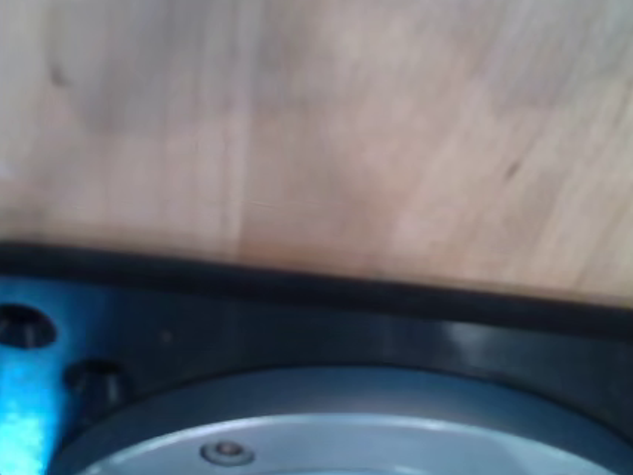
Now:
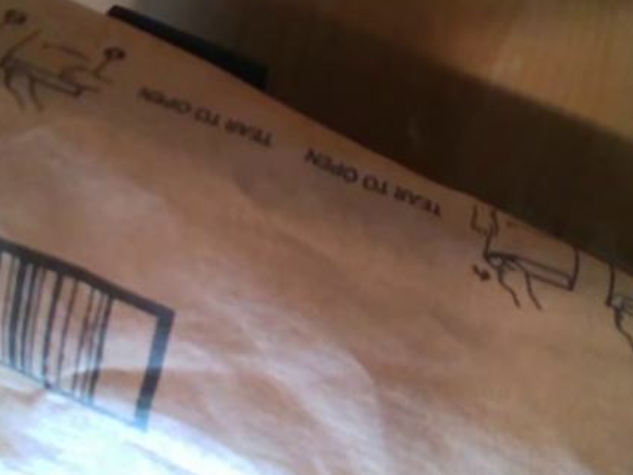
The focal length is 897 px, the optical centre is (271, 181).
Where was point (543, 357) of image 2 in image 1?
out of view
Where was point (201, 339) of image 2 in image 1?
out of view
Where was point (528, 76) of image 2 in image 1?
out of view
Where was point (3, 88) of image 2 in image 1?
out of view
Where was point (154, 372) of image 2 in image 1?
out of view
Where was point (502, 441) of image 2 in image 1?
out of view
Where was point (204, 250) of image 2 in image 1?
out of view
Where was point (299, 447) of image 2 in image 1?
out of view
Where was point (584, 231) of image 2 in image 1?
out of view
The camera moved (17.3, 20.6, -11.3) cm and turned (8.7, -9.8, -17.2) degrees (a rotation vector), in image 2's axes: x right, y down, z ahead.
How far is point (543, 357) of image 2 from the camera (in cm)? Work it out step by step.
In image 1: out of view, so can't triangulate
Estimated depth ≈ 15.9 cm
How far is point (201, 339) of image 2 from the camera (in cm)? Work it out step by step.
In image 1: out of view, so can't triangulate
Estimated depth ≈ 17.3 cm
